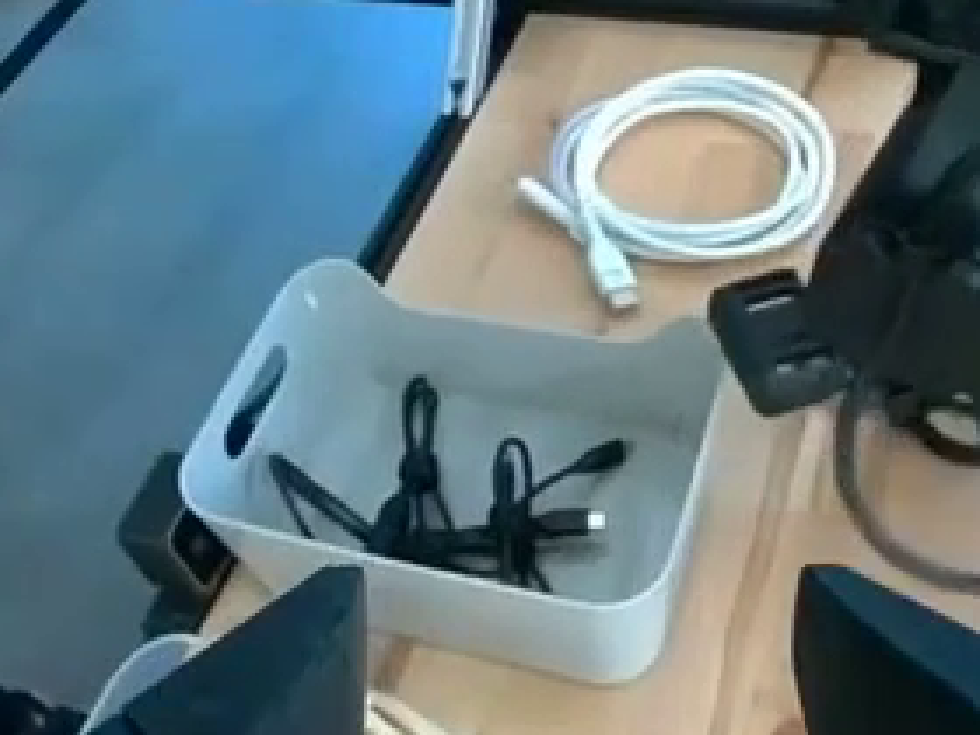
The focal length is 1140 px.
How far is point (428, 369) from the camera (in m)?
0.544
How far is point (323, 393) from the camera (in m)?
0.526
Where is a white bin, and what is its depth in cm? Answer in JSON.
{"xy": [558, 390], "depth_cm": 52.1}
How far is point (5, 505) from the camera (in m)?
1.657
